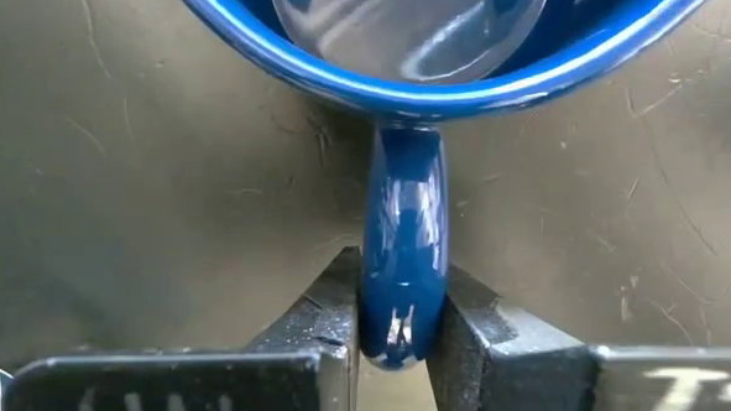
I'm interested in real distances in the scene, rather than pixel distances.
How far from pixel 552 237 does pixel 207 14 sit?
143 mm

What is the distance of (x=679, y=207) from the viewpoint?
0.530 feet

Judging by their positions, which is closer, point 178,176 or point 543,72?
point 543,72

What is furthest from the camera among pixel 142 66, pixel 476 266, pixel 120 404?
pixel 476 266

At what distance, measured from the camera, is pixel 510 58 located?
0.14 meters

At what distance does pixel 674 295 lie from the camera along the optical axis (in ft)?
0.55

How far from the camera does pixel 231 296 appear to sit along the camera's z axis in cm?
15.1

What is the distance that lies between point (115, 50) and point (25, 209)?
6.6cm

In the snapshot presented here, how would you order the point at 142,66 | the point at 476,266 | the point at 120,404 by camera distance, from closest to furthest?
the point at 120,404 → the point at 142,66 → the point at 476,266

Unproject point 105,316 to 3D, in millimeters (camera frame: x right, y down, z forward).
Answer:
(-98, 42, 149)

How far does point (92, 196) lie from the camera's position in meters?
0.14

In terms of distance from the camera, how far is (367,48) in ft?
0.46

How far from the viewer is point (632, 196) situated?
0.522 ft

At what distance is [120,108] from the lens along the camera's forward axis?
13.8cm

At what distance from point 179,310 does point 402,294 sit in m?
0.11

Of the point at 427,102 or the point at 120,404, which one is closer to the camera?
the point at 120,404

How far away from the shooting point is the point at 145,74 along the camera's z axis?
0.14 m

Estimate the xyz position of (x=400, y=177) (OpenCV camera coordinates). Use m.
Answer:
(0.007, -0.005, 0.077)

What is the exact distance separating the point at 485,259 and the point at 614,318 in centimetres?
6.2

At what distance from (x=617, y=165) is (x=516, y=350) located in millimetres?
129

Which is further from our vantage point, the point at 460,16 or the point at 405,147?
the point at 460,16

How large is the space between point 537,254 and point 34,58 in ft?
0.64

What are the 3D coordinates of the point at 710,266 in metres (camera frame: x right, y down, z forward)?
(0.142, 0.025, 0.167)
